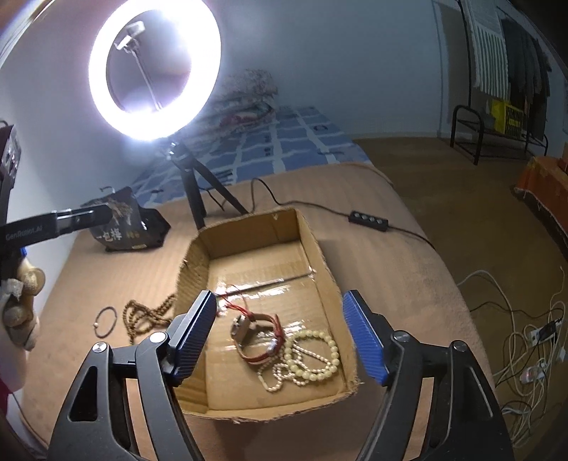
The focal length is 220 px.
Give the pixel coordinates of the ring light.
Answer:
[154, 69]

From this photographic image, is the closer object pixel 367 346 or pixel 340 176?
pixel 367 346

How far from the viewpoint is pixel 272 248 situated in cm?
34.2

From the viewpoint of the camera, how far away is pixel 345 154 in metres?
0.589

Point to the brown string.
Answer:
(145, 315)

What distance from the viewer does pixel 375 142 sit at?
1.407 metres

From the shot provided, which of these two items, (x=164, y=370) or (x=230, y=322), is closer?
(x=164, y=370)

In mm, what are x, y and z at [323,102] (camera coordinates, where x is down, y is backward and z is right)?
(-940, -1310, 311)

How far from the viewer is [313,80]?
1196mm

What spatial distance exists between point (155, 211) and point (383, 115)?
166.0cm

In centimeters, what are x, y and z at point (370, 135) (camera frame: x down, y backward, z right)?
(-78.0, -147.3, 71.0)

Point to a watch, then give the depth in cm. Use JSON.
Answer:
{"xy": [256, 336], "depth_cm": 23.9}

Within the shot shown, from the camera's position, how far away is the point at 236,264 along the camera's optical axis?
0.330 metres

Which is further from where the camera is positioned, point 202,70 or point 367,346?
point 202,70

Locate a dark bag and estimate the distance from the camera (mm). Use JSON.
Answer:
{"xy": [124, 227], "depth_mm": 395}

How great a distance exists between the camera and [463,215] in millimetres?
737

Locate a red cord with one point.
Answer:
[235, 306]

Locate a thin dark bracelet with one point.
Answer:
(106, 321)

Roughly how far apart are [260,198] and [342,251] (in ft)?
0.753

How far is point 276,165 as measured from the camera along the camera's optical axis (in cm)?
61.3

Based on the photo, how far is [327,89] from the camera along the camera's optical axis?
1244 mm

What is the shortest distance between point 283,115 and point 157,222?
40.85 inches

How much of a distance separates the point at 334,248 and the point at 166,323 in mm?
278
